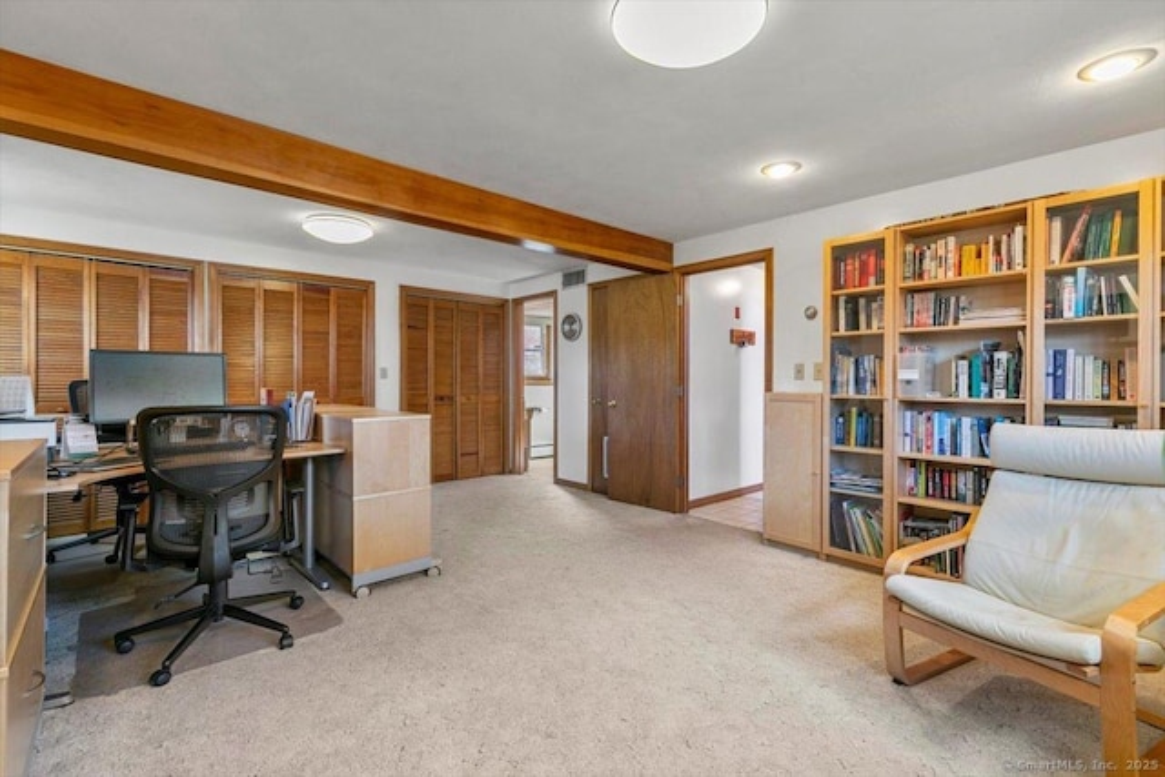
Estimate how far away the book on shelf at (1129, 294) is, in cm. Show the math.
Edges: (1121, 274), (1139, 310)
Actual span ≈ 18.2 cm
Apparent span = √((1139 - 1121)² + (310 - 274)²) = 40 px
Focal length ≈ 530 px
Depth = focal length · actual span / apparent span = 530 · 18.2 / 40 = 241.2 cm
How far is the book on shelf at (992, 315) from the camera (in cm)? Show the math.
Edges: (960, 317), (1024, 313)
Actual span ≈ 33.5 cm
Apparent span = √((1024 - 960)² + (317 - 313)²) = 64 px
Depth = focal length · actual span / apparent span = 530 · 33.5 / 64 = 277.4 cm
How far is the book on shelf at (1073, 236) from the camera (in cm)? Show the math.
Edges: (1090, 207), (1063, 263)
Actual span ≈ 29.1 cm
Apparent span = √((1090 - 1063)² + (263 - 207)²) = 62 px
Depth = focal length · actual span / apparent span = 530 · 29.1 / 62 = 248.8 cm
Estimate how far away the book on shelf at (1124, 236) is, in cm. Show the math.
Edges: (1131, 213), (1125, 255)
Actual span ≈ 18.6 cm
Apparent span = √((1131 - 1125)² + (255 - 213)²) = 42 px
Depth = focal length · actual span / apparent span = 530 · 18.6 / 42 = 234.7 cm
